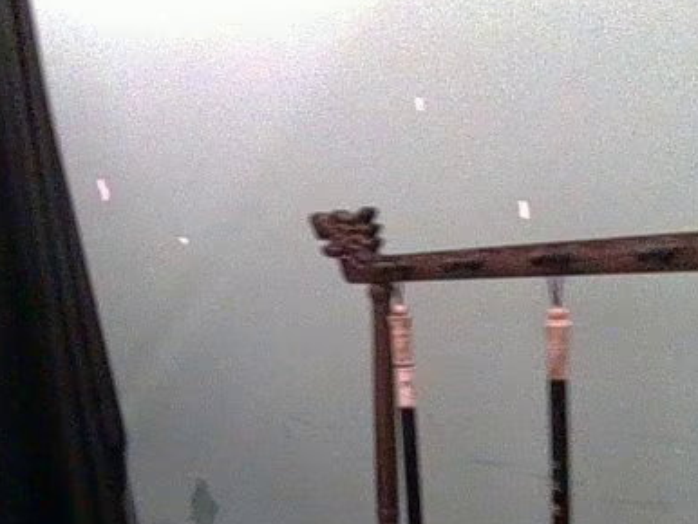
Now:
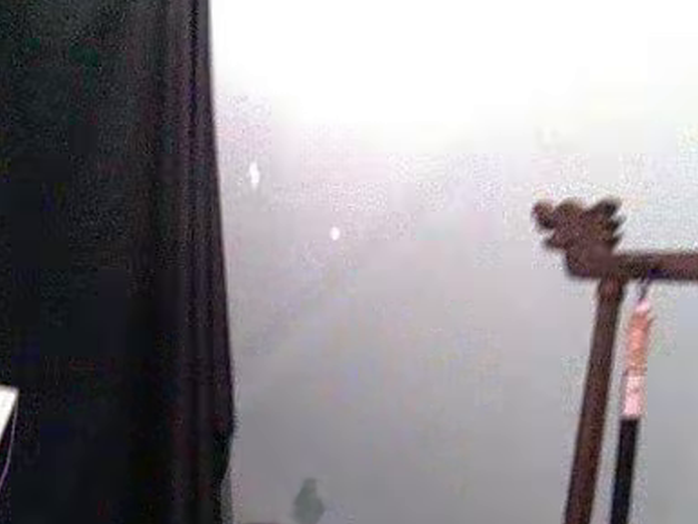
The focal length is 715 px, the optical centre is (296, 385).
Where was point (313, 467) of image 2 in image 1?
[202, 467]
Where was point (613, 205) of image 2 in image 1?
[369, 214]
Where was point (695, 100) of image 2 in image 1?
[463, 91]
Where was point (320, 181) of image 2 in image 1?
[163, 190]
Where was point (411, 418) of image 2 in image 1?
[278, 410]
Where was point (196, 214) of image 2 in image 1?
[52, 233]
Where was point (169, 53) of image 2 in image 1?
out of view
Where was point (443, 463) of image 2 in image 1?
[312, 450]
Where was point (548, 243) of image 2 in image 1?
[326, 252]
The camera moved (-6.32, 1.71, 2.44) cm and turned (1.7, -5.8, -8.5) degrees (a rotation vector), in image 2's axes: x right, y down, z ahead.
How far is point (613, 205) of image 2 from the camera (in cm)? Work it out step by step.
In image 1: (369, 214)
Lens distortion: small
Corrected for the turn = (369, 214) rotated by (-1.7, 5.8, 8.5) degrees = (466, 252)
Parallax in x = 466 - 613 = -147 px
Pixels from centre = 466 - 296 = 170 px
Depth = (focal length · move right - pixels from centre · move ahead) / parallax = (715 · (-6.32) - 170 · 2.44) / (-147) = (-4518.8 - 414.8) / (-147) = -4933.6 / (-147) = 33.6 cm
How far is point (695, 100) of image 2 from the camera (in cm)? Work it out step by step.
In image 1: (463, 91)
Lens distortion: small
Corrected for the turn = (463, 91) rotated by (-1.7, 5.8, 8.5) degrees = (580, 140)
Parallax in x = 580 - 695 = -115 px
Pixels from centre = 580 - 296 = 284 px
Depth = (focal length · move right - pixels from centre · move ahead) / parallax = (715 · (-6.32) - 284 · 2.44) / (-115) = (-4518.8 - 692.96) / (-115) = -5211.76 / (-115) = 45.3 cm
